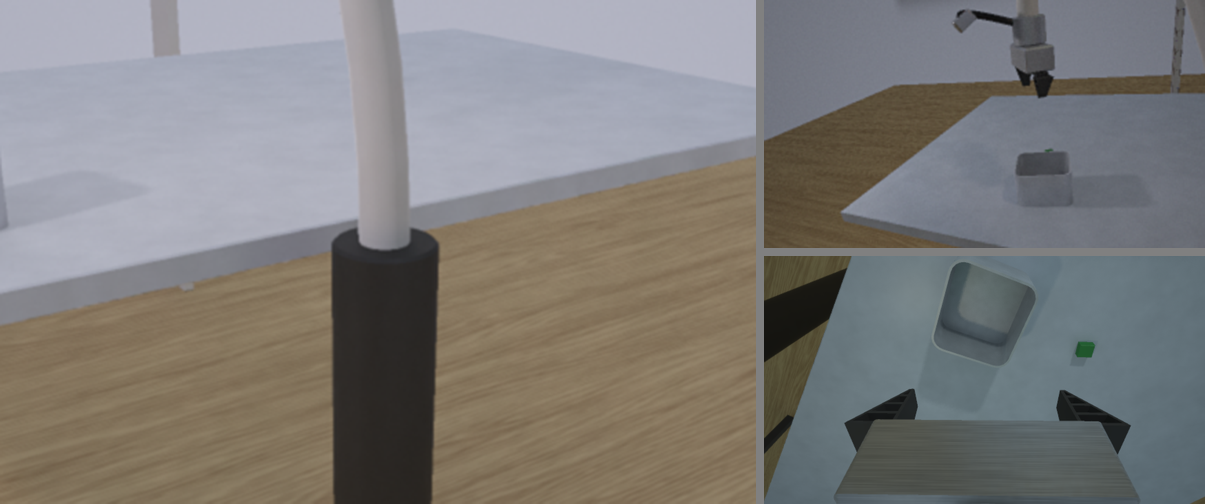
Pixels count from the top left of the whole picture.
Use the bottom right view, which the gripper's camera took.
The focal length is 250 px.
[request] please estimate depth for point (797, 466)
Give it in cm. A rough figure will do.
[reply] Approximately 61 centimeters.
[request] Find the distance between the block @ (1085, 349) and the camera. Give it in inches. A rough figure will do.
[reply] Approximately 16 inches.
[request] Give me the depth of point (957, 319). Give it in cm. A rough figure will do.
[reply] Approximately 40 centimeters.
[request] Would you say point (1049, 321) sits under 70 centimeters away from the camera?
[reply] Yes.
